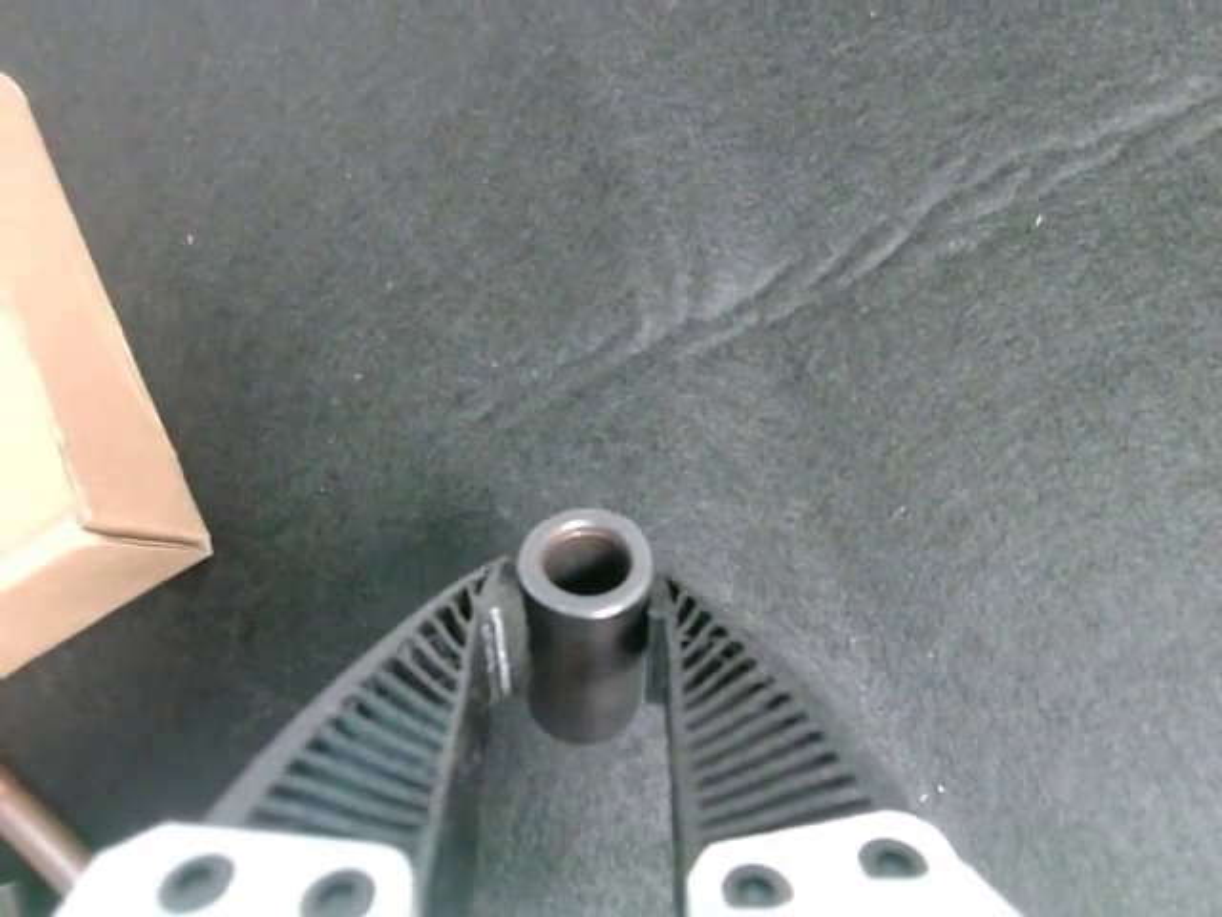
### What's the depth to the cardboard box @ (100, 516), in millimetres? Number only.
170

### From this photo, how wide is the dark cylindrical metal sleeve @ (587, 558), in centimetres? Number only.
1.7

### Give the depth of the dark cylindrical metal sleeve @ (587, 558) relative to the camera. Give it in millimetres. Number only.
133

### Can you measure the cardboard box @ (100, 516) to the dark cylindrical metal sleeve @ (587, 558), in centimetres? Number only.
10.5

